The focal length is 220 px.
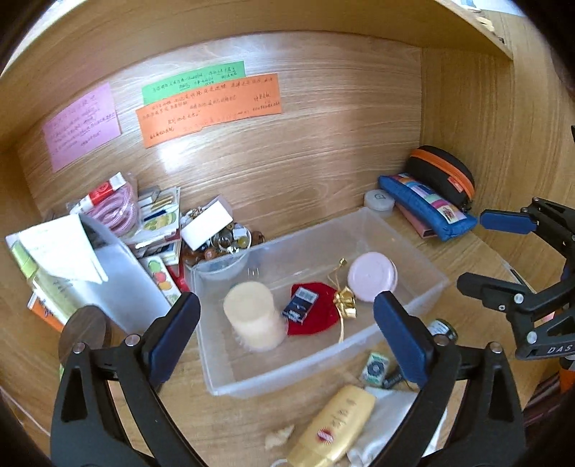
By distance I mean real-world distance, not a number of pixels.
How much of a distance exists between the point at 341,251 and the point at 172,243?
0.24m

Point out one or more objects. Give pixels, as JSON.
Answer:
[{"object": "clear bin", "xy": [398, 263]}]

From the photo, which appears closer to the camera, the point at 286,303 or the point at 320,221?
the point at 286,303

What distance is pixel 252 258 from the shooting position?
11.09 inches

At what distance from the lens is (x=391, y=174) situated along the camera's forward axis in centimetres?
43.4

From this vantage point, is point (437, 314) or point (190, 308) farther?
point (437, 314)

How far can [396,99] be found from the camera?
33.5 cm

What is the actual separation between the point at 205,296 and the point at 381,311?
0.22 meters

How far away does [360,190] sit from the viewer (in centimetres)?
43.1

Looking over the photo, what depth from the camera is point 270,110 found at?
289 mm

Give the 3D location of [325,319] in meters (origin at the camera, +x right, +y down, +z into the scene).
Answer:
(0.045, 0.102, 0.242)

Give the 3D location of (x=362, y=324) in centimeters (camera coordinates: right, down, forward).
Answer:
(9.3, 11.4, 24.6)

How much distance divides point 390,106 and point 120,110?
1.498 ft

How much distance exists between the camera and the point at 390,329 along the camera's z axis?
84 millimetres

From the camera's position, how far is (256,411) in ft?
0.57

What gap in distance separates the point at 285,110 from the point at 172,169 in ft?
0.62

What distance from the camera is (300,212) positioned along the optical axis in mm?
407

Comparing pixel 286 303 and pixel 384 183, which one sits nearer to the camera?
pixel 286 303
